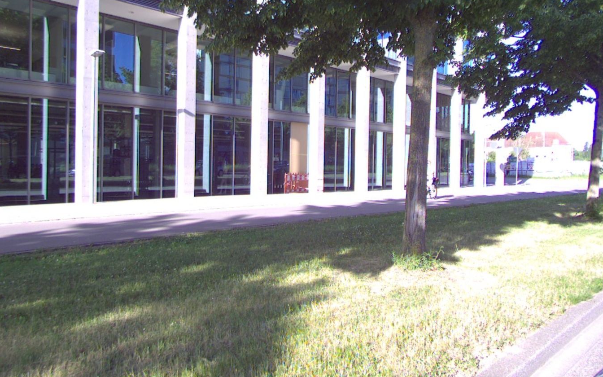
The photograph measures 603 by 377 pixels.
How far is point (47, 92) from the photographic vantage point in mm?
13783

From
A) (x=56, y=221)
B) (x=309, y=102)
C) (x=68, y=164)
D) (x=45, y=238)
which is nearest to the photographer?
(x=45, y=238)

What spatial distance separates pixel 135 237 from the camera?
835 centimetres

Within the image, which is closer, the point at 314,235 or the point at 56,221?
the point at 314,235

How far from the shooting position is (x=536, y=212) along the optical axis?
49.0 feet

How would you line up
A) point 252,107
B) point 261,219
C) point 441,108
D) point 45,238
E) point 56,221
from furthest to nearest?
point 441,108 → point 252,107 → point 261,219 → point 56,221 → point 45,238

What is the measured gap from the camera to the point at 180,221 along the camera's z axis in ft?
34.4

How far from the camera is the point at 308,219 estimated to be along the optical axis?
38.7 feet

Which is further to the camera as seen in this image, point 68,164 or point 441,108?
point 441,108

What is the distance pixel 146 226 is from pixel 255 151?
961 centimetres

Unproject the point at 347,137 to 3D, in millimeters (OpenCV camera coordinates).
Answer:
(2923, -3249, 29452)

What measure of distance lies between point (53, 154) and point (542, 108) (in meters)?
16.7

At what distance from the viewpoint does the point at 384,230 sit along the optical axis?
9.90 meters

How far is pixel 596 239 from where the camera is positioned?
361 inches

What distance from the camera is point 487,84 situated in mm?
14516

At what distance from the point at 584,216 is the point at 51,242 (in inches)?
558

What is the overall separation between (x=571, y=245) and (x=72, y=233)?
360 inches

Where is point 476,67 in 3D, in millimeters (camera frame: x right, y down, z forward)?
(5339, -3596, 14371)

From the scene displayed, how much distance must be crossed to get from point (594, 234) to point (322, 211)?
21.3 ft

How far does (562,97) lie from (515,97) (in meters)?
1.65

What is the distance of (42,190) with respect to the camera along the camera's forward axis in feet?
51.8

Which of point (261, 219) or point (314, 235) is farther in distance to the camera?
point (261, 219)

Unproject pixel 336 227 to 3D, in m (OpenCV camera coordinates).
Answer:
(0.75, 0.83, 10.18)
